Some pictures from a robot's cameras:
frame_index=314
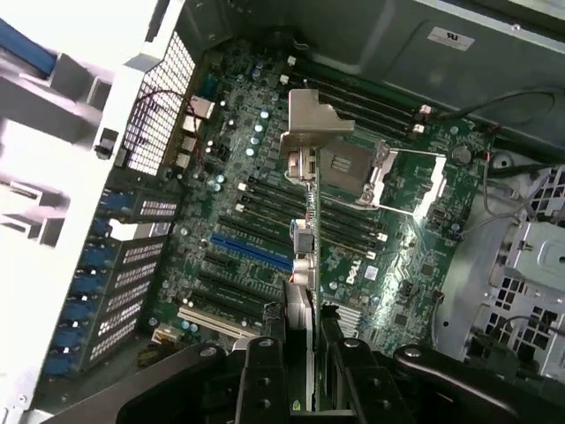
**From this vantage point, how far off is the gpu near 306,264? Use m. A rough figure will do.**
~0.15 m

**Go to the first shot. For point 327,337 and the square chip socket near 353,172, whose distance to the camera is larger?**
the square chip socket near 353,172

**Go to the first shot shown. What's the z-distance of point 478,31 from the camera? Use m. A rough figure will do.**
~0.23 m

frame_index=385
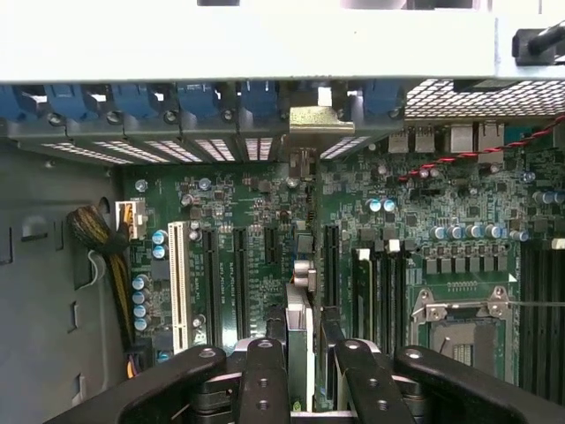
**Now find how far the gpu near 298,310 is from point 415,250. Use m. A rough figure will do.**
~0.14 m

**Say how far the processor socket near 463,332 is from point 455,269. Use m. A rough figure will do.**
~0.05 m

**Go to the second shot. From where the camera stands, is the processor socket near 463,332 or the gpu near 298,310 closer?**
the gpu

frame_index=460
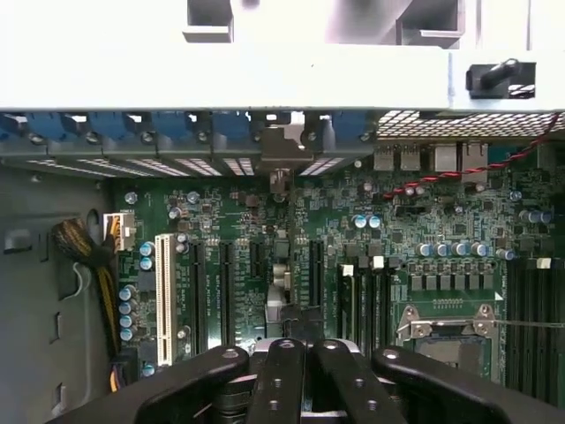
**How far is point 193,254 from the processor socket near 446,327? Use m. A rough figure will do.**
~0.19 m

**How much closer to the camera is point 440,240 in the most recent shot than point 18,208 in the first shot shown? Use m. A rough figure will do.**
0.13 m

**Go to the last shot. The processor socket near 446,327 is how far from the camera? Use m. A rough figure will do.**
~0.25 m

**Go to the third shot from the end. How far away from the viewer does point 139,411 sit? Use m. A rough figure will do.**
~0.08 m

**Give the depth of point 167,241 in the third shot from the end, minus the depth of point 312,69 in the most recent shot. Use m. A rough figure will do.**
0.28 m

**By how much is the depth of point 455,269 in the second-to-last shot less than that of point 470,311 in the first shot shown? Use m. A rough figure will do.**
0.13 m

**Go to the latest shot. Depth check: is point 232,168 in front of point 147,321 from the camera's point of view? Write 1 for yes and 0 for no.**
1

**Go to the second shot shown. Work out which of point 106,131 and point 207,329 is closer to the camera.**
point 106,131

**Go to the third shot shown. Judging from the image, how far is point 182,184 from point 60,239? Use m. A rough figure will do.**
~0.09 m

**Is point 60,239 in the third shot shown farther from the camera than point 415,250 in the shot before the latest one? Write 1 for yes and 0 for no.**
0

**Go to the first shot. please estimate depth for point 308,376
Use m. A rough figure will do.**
~0.13 m

